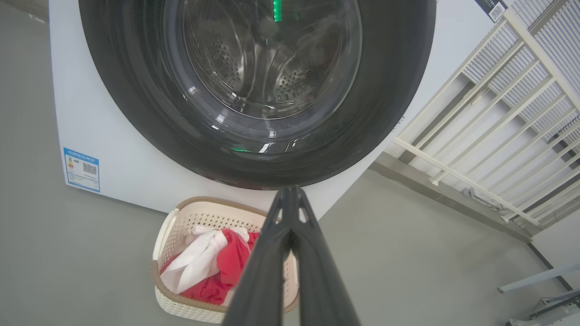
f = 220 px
viewer distance to the spot at x=505, y=36	106.8 cm.
distance between the spot at x=235, y=191 and the spot at x=440, y=225	132.4 cm.
closer one (the spot at x=235, y=191, the spot at x=506, y=77)	The spot at x=235, y=191.
the spot at x=242, y=155 depth estimate	42.0 cm.
